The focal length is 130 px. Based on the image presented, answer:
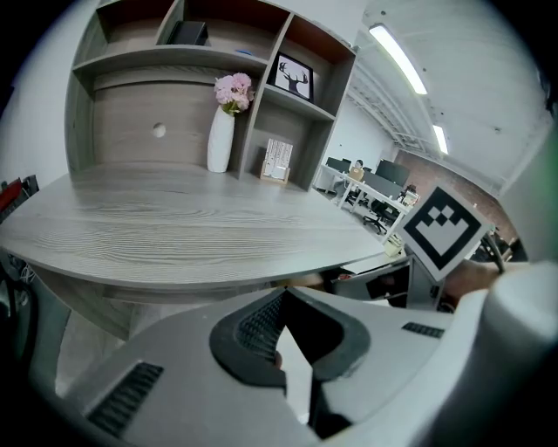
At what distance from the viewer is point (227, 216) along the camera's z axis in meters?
0.204

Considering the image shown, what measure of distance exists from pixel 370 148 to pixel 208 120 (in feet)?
15.159

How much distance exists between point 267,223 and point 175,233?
0.138 m

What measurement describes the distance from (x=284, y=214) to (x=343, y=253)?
0.448ft

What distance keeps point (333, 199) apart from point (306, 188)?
9.498ft

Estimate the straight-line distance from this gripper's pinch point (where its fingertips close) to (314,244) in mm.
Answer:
113

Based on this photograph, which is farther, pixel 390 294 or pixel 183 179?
pixel 183 179

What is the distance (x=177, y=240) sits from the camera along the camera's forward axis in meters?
0.133

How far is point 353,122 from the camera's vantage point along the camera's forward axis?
274.0cm

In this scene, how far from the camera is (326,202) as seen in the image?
1.473ft

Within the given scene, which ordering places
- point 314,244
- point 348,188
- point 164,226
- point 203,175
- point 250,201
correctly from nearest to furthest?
point 164,226
point 314,244
point 250,201
point 203,175
point 348,188

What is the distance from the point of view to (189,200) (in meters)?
0.210

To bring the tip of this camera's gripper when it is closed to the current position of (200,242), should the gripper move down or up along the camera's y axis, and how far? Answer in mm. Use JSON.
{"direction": "up", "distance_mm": 29}

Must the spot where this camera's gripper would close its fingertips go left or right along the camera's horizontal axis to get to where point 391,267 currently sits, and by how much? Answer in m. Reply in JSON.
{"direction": "right", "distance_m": 0.103}

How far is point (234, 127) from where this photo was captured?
0.335 metres

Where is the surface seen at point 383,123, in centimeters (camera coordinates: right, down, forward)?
(287.3, -279.5, 263.5)

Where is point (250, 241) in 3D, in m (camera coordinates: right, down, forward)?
(-0.041, 0.026, 0.174)

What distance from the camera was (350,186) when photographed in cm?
247.8

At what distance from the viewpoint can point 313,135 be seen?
17.68 inches

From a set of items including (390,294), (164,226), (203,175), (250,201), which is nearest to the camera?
(390,294)

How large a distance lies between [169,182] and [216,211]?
0.166 meters

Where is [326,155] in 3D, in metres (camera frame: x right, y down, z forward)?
(1.177, -1.738, 3.130)

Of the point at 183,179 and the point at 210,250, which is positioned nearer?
the point at 210,250

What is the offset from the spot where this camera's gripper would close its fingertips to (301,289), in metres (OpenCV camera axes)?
(0.008, 0.001, -0.011)

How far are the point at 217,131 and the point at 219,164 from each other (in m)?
0.100

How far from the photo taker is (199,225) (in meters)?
0.167

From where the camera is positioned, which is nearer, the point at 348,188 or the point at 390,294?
the point at 390,294
